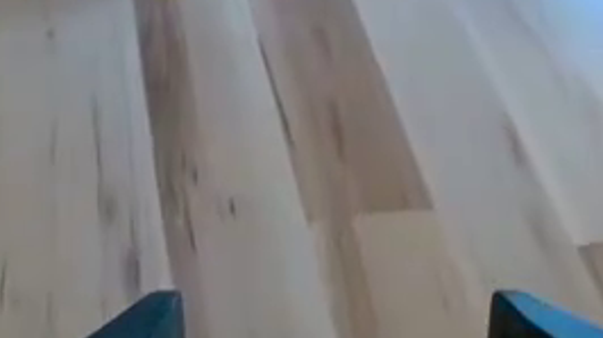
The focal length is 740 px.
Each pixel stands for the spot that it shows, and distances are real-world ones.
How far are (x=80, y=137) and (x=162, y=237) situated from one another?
46 millimetres

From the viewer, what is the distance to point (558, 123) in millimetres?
281

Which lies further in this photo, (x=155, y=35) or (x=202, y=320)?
(x=155, y=35)

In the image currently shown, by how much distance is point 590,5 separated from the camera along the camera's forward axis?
0.334 m

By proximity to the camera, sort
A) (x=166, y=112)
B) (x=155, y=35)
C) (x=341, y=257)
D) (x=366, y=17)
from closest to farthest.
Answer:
1. (x=341, y=257)
2. (x=166, y=112)
3. (x=155, y=35)
4. (x=366, y=17)

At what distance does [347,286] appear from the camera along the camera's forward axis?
0.219 m

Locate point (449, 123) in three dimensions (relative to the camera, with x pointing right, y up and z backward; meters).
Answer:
(0.053, 0.016, -0.270)

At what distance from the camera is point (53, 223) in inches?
8.41

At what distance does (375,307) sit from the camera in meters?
0.216

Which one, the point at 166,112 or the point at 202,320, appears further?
the point at 166,112

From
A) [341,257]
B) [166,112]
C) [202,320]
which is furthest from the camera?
[166,112]

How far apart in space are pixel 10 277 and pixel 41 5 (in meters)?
0.115

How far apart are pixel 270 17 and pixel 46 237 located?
0.415ft

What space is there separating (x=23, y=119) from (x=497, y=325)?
0.180 meters

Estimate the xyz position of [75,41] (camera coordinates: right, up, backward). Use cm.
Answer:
(-8.0, 4.5, -26.1)

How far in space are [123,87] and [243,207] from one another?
0.062 meters

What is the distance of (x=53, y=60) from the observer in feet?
0.833

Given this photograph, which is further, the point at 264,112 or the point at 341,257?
the point at 264,112

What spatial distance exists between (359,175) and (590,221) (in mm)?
80

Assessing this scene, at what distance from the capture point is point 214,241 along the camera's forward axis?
0.220 meters

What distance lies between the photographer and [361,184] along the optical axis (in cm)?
24.4

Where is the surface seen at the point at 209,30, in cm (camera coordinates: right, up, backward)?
(-3.4, 5.1, -27.8)

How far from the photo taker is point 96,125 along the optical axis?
239mm
